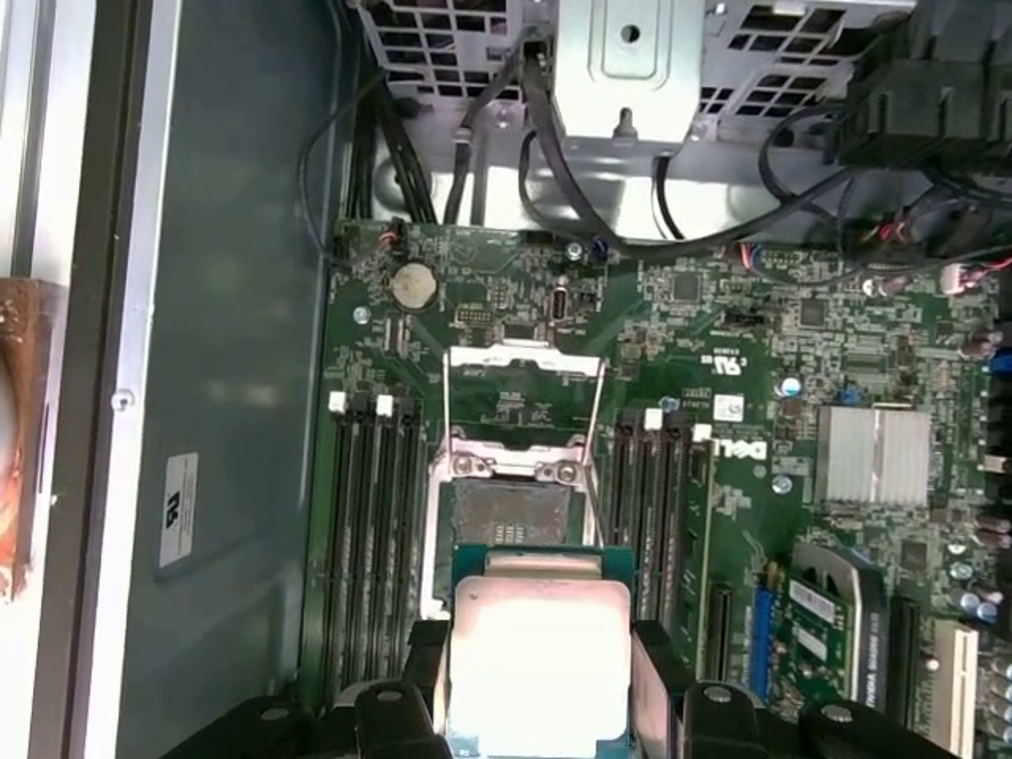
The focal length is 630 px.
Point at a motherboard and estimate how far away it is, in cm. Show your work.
Location: (778, 441)
Opposite edges: (315, 458), (999, 514)
Span in the image = sqrt((999 - 315)**2 + (514 - 458)**2) = 686 px
True span ~ 30.7 cm
Depth = focal length * true span / span in the image = 630 * 30.7 / 686 = 28.2 cm
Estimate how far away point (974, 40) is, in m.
0.208
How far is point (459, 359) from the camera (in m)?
0.239
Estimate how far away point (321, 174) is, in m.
0.271
